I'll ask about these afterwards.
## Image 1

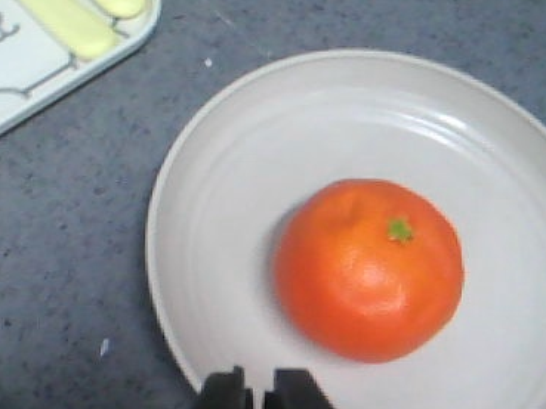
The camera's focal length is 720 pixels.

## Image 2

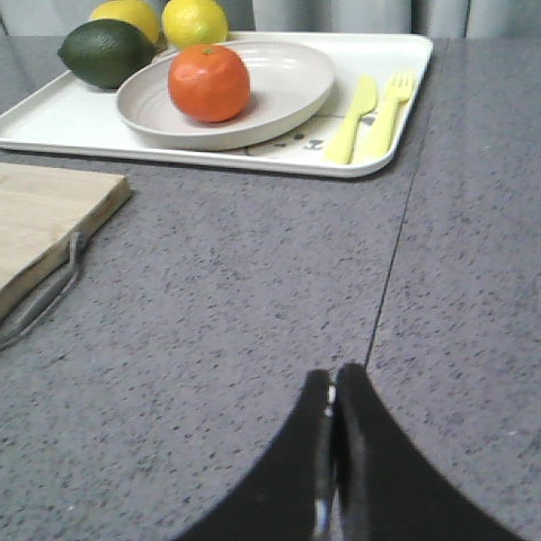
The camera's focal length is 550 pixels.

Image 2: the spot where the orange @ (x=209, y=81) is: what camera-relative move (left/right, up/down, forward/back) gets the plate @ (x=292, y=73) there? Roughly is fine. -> Left: 2 inches; down: 2 inches; back: 5 inches
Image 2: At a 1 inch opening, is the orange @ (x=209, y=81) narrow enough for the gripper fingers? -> Nope
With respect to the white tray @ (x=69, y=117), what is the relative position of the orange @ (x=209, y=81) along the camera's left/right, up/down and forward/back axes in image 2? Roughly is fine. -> Right: 6 inches; up: 0 inches; back: 3 inches
